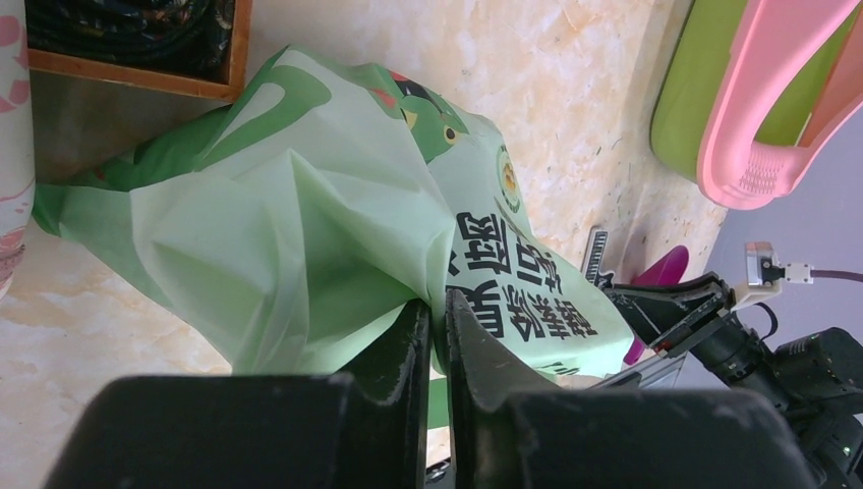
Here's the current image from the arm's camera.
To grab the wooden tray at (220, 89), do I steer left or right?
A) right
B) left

B

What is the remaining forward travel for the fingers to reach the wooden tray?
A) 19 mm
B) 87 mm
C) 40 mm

B

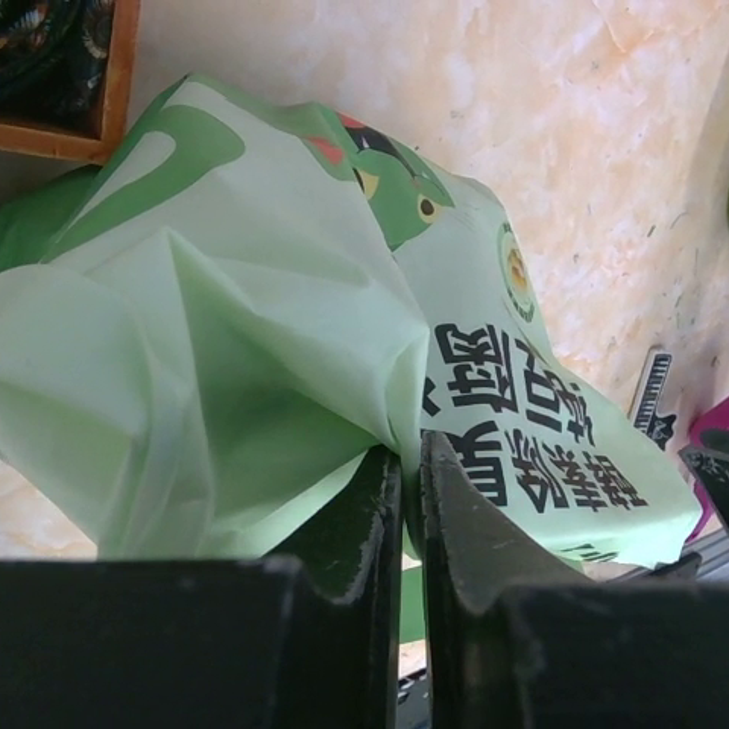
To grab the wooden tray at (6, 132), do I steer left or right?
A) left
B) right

A

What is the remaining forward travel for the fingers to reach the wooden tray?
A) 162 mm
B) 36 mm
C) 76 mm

C

